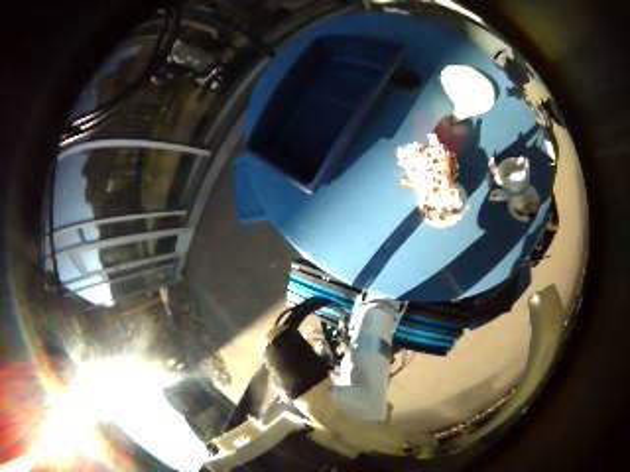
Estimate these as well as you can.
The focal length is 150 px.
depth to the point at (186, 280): 291 cm
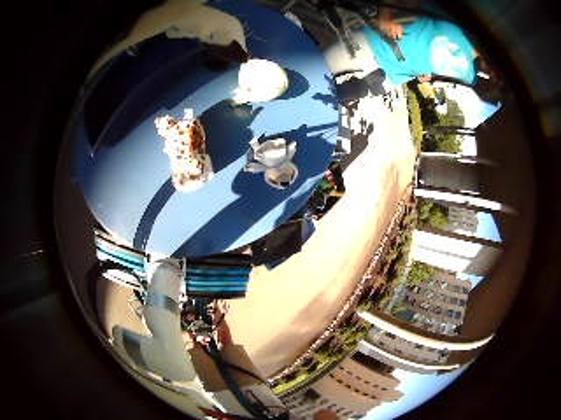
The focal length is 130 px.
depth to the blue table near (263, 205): 39 cm
